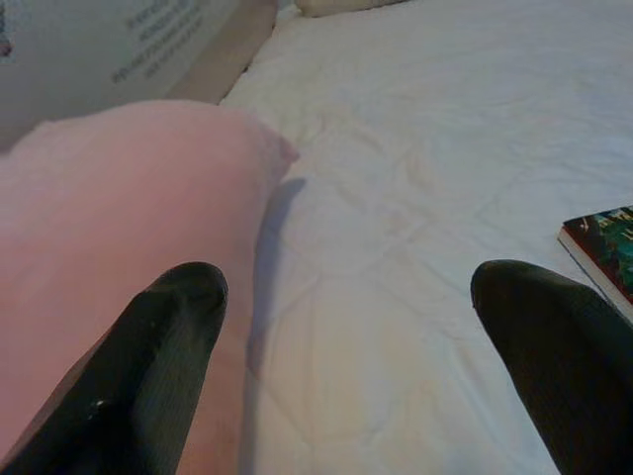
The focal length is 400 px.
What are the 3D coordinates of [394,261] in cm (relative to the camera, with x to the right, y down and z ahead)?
(6.5, 2.2, 35.0)

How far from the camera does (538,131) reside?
1.522 ft

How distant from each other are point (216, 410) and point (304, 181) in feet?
1.027

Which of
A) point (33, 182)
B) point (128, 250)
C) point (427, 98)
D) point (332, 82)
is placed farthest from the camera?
point (332, 82)

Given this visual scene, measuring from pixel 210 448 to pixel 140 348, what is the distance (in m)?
0.155

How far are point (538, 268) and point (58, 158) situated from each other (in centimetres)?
30.4

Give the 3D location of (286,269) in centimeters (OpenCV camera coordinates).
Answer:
(-3.0, 3.0, 36.8)

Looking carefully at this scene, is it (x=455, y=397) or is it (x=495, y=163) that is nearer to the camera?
(x=455, y=397)

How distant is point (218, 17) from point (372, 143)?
0.576 metres

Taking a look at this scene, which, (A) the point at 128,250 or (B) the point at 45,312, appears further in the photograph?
(A) the point at 128,250

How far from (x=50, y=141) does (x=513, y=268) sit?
348mm

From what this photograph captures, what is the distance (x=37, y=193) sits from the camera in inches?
9.46

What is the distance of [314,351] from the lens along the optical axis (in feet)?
0.975

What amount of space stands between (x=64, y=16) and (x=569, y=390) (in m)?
0.601

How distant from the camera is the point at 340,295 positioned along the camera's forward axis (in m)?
0.332

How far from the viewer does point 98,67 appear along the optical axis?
51.2 centimetres

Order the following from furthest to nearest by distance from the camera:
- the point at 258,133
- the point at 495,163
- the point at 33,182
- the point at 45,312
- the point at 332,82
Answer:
the point at 332,82
the point at 495,163
the point at 258,133
the point at 33,182
the point at 45,312

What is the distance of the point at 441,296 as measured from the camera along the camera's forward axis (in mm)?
313

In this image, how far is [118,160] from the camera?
0.273 metres

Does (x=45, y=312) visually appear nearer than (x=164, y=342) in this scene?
No

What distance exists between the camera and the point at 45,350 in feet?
0.576

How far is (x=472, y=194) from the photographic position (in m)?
0.401

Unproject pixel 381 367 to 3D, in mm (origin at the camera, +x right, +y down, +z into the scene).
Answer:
(43, 90, 279)
